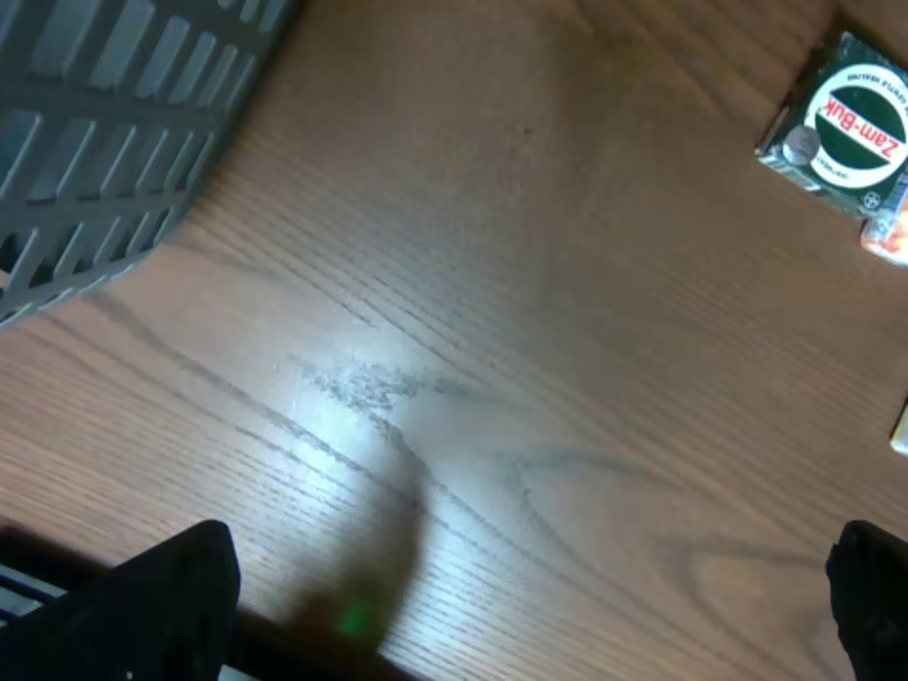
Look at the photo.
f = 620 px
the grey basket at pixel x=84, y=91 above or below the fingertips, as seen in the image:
Above.
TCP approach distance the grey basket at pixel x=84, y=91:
108 millimetres.
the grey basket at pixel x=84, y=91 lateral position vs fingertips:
121 millimetres left.
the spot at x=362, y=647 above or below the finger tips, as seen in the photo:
Below.
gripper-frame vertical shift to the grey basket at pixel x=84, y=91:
61 millimetres up.
